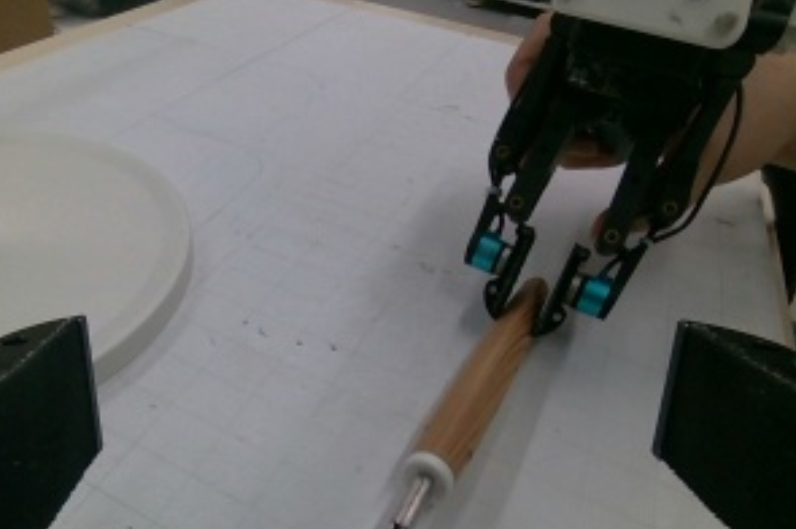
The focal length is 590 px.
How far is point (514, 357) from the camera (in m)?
0.24
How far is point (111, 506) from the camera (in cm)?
18.4
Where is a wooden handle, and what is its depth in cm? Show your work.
Position in the image: (468, 406)
Edges: (468, 361), (508, 383)
Apparent span = √((508 − 468)² + (383 − 361)²) = 46 px
True span ≈ 1.7 cm
Depth = focal length × true span ÷ apparent span = 590 × 1.7 ÷ 46 = 21.8 cm
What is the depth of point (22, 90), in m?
0.40
